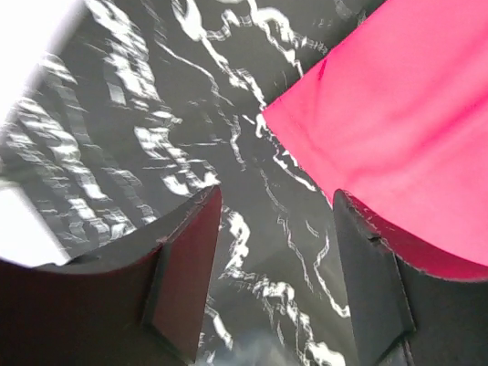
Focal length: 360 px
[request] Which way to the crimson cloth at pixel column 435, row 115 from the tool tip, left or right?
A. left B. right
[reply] B.
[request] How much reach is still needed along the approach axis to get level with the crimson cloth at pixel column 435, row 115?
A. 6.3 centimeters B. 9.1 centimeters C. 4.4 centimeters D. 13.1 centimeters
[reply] B.
